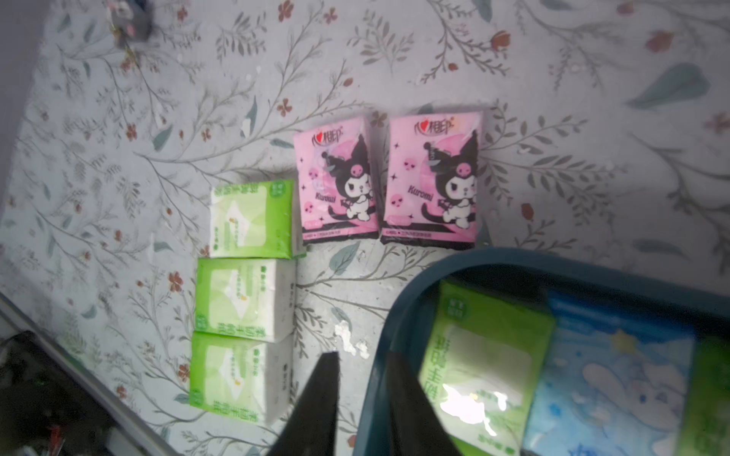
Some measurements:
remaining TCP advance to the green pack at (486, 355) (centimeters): 2.0
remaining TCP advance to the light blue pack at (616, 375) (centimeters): 0.7
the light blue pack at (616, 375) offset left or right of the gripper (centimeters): 10.6 right
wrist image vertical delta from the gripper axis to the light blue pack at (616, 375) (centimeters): 1.3 down
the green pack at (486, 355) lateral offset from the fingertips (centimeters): 5.8 right
